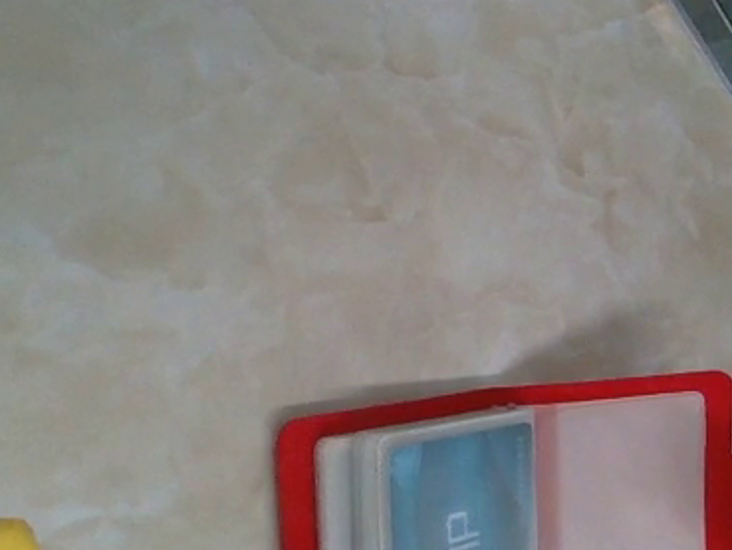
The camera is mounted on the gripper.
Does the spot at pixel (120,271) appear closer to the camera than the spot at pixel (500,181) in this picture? Yes.
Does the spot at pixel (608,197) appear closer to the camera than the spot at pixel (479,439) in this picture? No.
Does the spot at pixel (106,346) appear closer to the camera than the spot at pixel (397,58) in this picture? Yes.
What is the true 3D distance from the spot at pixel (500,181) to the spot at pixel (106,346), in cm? It comes to 13.1 cm.
